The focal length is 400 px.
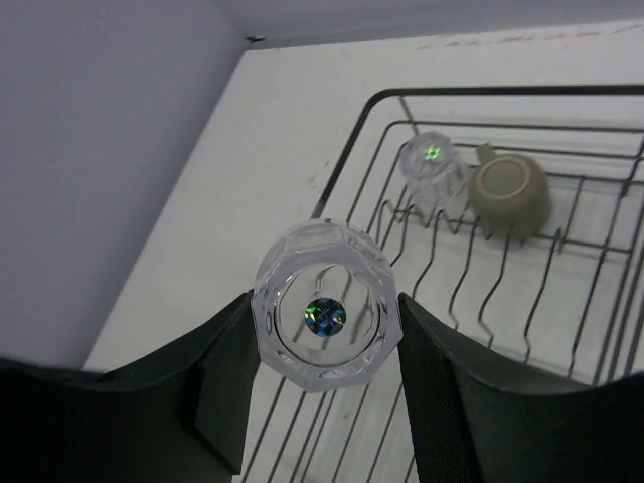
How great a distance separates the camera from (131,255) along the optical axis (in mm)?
712

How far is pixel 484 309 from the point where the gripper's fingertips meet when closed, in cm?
25.9

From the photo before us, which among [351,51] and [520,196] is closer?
[520,196]

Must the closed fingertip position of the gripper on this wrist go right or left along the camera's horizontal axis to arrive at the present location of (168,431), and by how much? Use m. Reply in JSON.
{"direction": "left", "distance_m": 0.025}

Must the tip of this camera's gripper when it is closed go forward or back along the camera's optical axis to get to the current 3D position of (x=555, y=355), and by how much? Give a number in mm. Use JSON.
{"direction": "forward", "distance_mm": 171}

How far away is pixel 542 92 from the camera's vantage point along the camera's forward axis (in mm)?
295

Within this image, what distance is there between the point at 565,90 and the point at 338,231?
25.2 cm

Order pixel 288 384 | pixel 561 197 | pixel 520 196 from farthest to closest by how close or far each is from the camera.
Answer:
pixel 288 384 → pixel 561 197 → pixel 520 196

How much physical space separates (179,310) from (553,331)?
477 mm

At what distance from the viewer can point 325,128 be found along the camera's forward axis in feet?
1.832

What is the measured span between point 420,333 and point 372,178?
0.387m

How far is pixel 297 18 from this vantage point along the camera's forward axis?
0.668 metres

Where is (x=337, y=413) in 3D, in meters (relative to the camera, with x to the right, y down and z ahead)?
(0.008, 0.167, 0.398)

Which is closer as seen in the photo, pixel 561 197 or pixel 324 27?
pixel 561 197

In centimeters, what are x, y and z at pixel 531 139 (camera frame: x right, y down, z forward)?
(20.5, -11.0, 39.9)

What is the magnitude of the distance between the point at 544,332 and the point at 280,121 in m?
0.470

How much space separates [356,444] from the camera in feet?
1.237

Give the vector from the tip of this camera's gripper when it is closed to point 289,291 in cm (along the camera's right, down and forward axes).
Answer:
(-1.1, -0.4, -2.6)

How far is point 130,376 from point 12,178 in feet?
2.101

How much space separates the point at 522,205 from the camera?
30.7 centimetres

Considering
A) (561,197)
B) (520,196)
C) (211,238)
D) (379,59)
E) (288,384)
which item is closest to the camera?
(520,196)

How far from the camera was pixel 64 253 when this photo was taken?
0.627 m

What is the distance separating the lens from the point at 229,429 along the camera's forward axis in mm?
104

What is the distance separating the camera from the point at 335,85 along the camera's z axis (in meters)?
0.582

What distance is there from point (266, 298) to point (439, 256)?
0.309 m

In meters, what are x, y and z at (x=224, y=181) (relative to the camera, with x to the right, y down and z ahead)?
(-0.168, -0.106, 0.633)
